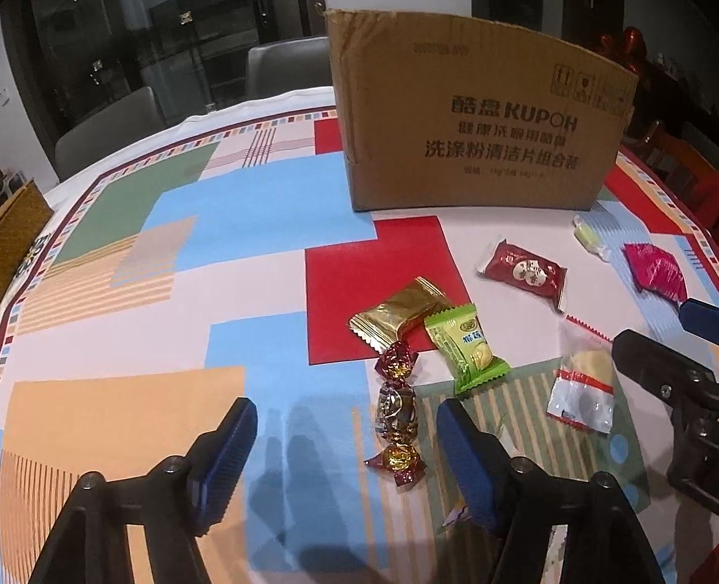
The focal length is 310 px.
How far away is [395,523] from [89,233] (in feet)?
1.414

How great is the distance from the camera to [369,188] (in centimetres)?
21.7

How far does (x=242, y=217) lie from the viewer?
245mm

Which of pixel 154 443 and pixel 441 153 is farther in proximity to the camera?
pixel 441 153

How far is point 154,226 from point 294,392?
0.233m

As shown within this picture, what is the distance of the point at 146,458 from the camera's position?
123 mm

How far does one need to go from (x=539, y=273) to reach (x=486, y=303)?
0.040 m

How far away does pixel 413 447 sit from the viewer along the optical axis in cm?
12.2

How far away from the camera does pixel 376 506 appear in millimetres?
112

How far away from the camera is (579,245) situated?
209 mm

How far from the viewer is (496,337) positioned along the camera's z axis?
16.3cm

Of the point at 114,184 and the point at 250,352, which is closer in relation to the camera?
the point at 250,352

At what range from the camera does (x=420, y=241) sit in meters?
0.211

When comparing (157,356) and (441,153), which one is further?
(441,153)

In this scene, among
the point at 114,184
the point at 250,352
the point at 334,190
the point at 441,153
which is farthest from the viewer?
the point at 114,184

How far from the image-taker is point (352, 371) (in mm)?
155

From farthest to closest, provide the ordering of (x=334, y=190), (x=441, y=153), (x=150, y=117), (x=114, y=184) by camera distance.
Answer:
1. (x=150, y=117)
2. (x=114, y=184)
3. (x=334, y=190)
4. (x=441, y=153)

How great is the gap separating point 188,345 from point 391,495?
14.2cm

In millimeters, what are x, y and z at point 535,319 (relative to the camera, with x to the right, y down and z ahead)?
(107, 15, 168)

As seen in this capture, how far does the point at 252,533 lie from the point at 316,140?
14.57 inches

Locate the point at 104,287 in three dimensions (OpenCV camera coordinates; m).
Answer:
(-0.225, -0.011, 0.211)

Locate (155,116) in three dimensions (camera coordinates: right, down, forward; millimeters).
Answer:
(-482, -441, 553)

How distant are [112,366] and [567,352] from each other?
0.287 meters
